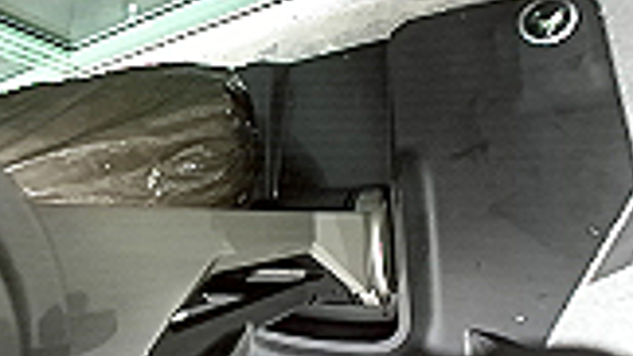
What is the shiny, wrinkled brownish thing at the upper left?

It looks like a plastic bag.

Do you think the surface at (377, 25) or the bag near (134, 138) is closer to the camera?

the bag near (134, 138)

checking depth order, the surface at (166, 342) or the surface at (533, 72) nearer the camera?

the surface at (166, 342)

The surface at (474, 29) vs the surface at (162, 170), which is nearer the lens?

the surface at (162, 170)

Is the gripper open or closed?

It's hard to tell from this view.

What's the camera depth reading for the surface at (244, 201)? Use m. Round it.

approx. 0.38 metres

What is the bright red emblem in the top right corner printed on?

The emblem isn't red; it's white, on a dark surface.

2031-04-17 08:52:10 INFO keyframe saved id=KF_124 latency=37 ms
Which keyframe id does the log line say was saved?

The saved keyframe id is KF_124.

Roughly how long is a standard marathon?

A standard marathon is about 42.2 kilometres long.

